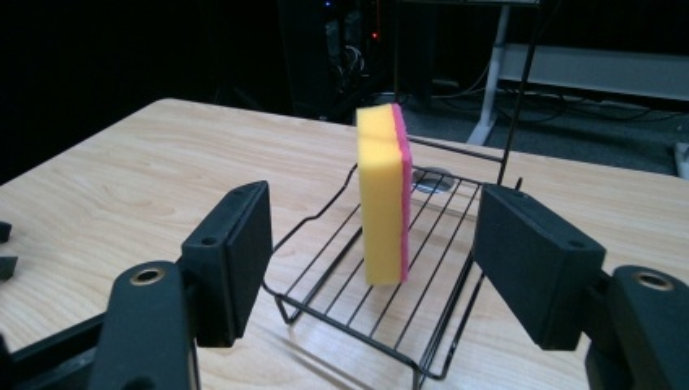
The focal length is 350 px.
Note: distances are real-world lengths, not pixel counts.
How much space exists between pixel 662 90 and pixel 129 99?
1.868 meters

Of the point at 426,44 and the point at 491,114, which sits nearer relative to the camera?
the point at 426,44

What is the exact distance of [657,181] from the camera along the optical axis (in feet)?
1.190

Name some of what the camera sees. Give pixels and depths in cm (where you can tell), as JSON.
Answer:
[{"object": "wire rack", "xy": [325, 285]}, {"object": "sponge", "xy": [384, 194], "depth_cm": 20.1}]

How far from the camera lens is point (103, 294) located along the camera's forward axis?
0.322 metres

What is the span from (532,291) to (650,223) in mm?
341

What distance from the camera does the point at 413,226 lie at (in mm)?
349

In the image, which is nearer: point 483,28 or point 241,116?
point 241,116

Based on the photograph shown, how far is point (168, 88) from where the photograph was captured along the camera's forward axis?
130.6 cm

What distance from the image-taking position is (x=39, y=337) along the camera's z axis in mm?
296

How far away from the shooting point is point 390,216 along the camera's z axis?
0.211 metres

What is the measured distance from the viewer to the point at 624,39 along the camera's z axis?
1.409 meters

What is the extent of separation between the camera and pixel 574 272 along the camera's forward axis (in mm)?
70

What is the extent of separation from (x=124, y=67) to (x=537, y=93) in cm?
185.4

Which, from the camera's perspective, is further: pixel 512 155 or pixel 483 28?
pixel 483 28

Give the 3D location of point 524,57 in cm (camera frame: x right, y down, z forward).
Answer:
(72.8, -55.7, 140.8)

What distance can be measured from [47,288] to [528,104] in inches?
80.27

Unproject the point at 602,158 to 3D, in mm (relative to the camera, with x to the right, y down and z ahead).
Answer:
(1072, -156, 1448)
